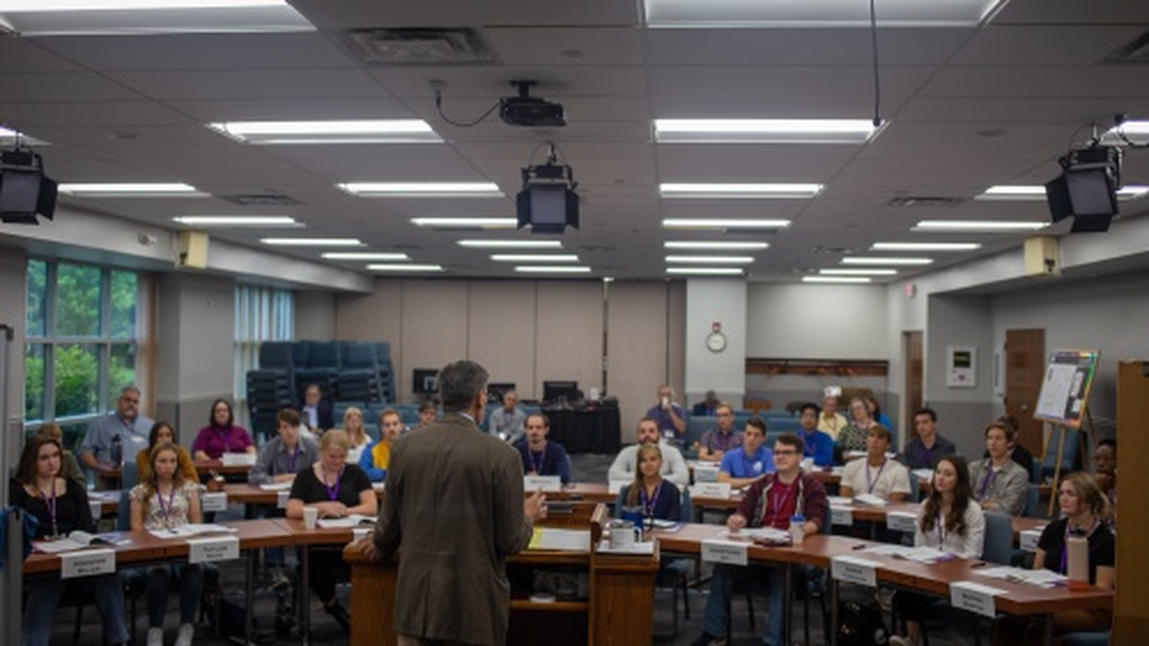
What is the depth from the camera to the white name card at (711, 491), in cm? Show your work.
Edge pixels: (689, 489), (732, 491)
Physical size parallel to the image plane ~ 34.2 cm
Apparent size = sqrt((732 - 689)**2 + (491 - 489)**2) = 43 px
Focal length ~ 1030 px
Depth = focal length * physical size / apparent size = 1030 * 34.2 / 43 = 819.2 cm
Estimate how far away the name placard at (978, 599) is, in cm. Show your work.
Edge pixels: (949, 585), (1006, 591)
Physical size parallel to the image plane ~ 28.1 cm
Apparent size = sqrt((1006 - 949)**2 + (591 - 585)**2) = 57 px
Depth = focal length * physical size / apparent size = 1030 * 28.1 / 57 = 507.8 cm
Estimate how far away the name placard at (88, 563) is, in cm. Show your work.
Edge pixels: (60, 566), (115, 560)
Physical size parallel to the image plane ~ 29.3 cm
Apparent size = sqrt((115 - 60)**2 + (566 - 560)**2) = 55 px
Depth = focal length * physical size / apparent size = 1030 * 29.3 / 55 = 548.7 cm
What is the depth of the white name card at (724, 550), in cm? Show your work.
Edge pixels: (700, 549), (748, 554)
Physical size parallel to the image plane ~ 27.9 cm
Apparent size = sqrt((748 - 700)**2 + (554 - 549)**2) = 48 px
Depth = focal length * physical size / apparent size = 1030 * 27.9 / 48 = 598.7 cm
